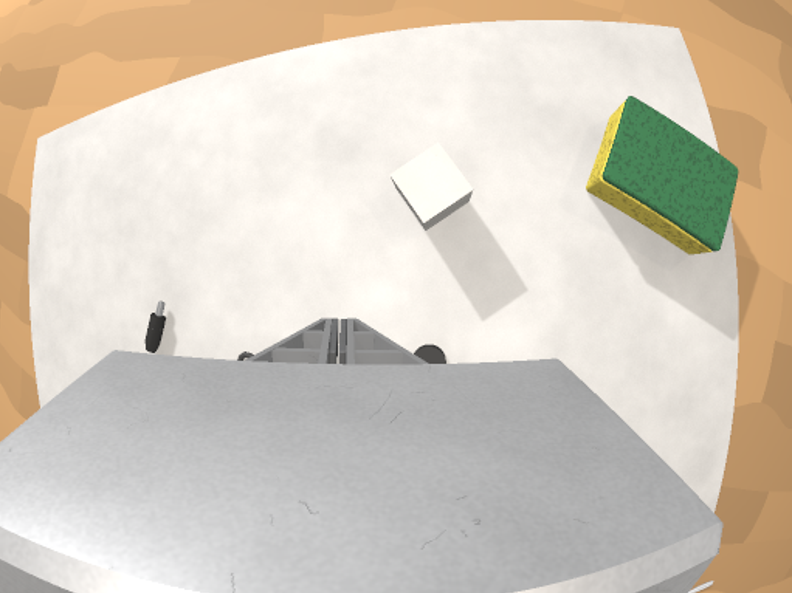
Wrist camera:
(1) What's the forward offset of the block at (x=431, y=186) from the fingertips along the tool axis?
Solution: 73 mm
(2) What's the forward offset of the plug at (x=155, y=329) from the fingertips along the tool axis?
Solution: 113 mm
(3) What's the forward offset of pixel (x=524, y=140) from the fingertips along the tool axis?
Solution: 101 mm
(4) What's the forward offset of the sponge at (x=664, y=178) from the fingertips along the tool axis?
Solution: 43 mm
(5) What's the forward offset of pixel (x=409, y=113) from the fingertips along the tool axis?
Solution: 121 mm
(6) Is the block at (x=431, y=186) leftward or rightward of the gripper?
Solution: Right
